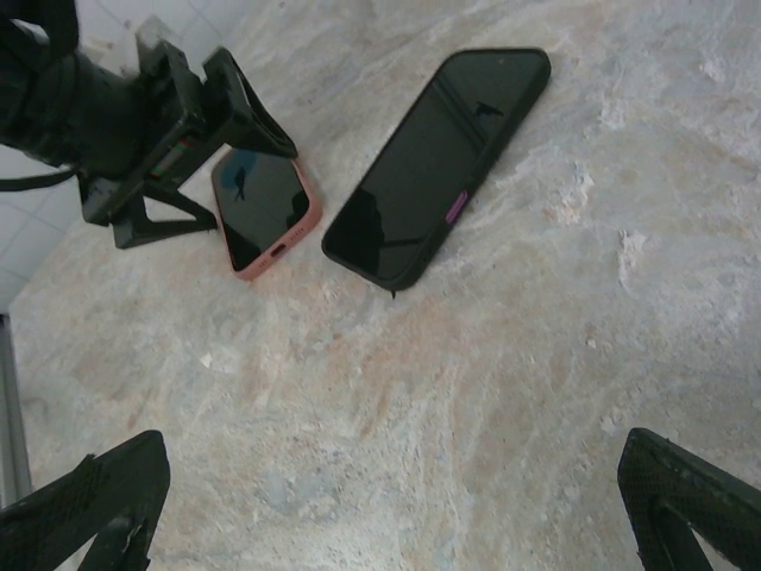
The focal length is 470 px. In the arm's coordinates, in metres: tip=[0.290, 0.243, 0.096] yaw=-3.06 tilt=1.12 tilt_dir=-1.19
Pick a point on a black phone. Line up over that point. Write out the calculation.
Black phone: pixel (439, 167)
Going straight down, the gripper lands at: (532, 509)
Gap right in the picture ≈ -0.016 m
Gap up in the picture ≈ 0.163 m
Picture right, in the arm's axes = (cos(yaw), sin(yaw)) = (cos(-3.06), sin(-3.06)) = (-0.997, -0.082)
Picture up, in the arm's axes = (-sin(yaw), cos(yaw)) = (0.082, -0.997)
Move = gap right * picture right + gap up * picture up = -0.016 * (-0.997, -0.082) + 0.163 * (0.082, -0.997) = (0.029, -0.161) m
Target = tip + move = (0.290, 0.243) + (0.029, -0.161) = (0.319, 0.082) m
Distance to move = sqrt(0.029^2 + (-0.161)^2) = 0.164 m
Lined up to begin with (within 0.02 m)? 0.164 >= 0.02, so no
